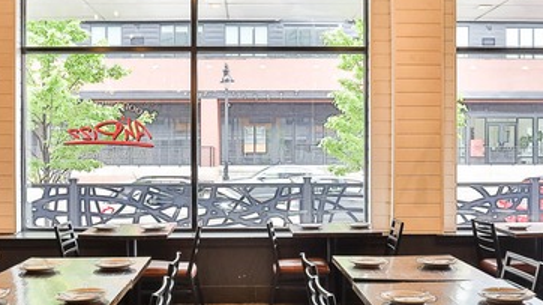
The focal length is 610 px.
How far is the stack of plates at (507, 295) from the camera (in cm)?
302.7
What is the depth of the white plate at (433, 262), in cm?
402.3
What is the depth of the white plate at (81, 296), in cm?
298.8
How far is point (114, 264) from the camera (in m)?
3.928
